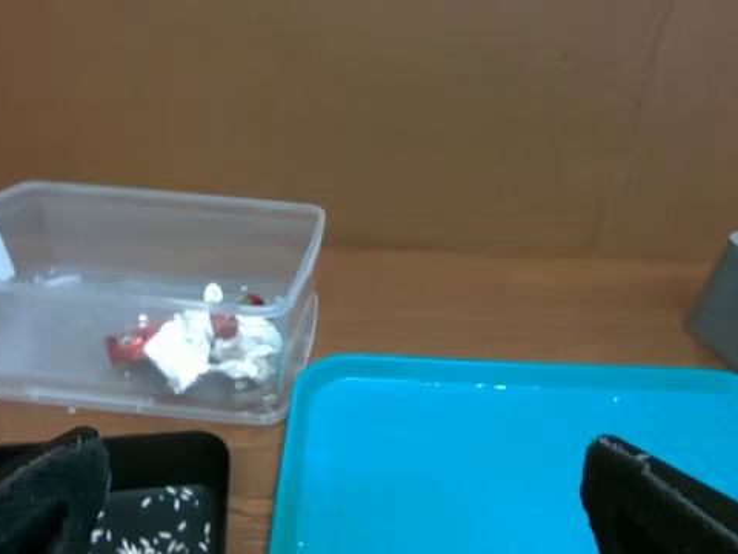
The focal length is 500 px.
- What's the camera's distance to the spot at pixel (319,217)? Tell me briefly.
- Roughly 45.2 cm from the viewpoint.
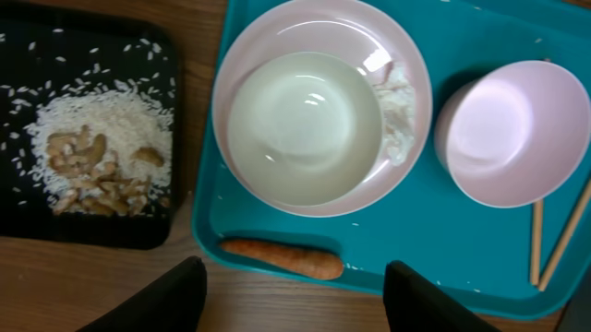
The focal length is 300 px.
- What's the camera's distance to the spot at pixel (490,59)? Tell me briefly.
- Roughly 26.8 cm from the viewpoint.
